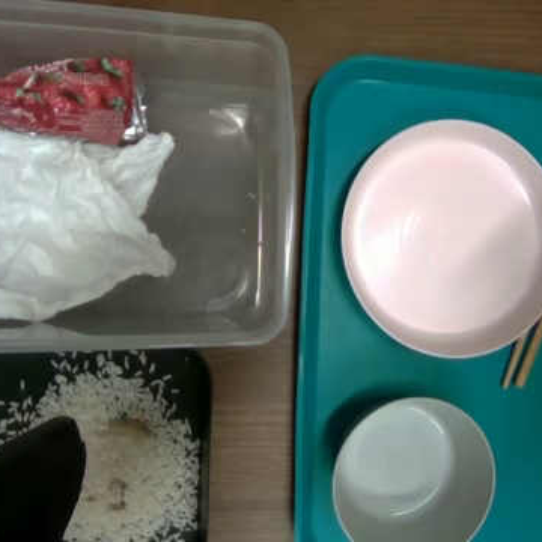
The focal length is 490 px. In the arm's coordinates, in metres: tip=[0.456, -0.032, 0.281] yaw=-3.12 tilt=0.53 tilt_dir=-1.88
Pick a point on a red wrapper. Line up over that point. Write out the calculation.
Red wrapper: pixel (71, 97)
Going straight down, the gripper lands at: (254, 343)
Error right in the picture ≈ -0.120 m
Error up in the picture ≈ 0.159 m
Picture right, in the arm's axes = (cos(yaw), sin(yaw)) = (cos(-3.12), sin(-3.12)) = (-1.000, -0.022)
Picture up, in the arm's axes = (-sin(yaw), cos(yaw)) = (0.022, -1.000)
Move = error right × picture right + error up × picture up = -0.120 × (-1.000, -0.022) + 0.159 × (0.022, -1.000) = (0.123, -0.156) m
Goal = tip + move = (0.456, -0.032) + (0.123, -0.156) = (0.579, -0.188) m
Distance to move = √(0.123² + (-0.156)²) = 0.199 m
Already lined up (within 0.02 m)? 0.199 ≥ 0.02, so no
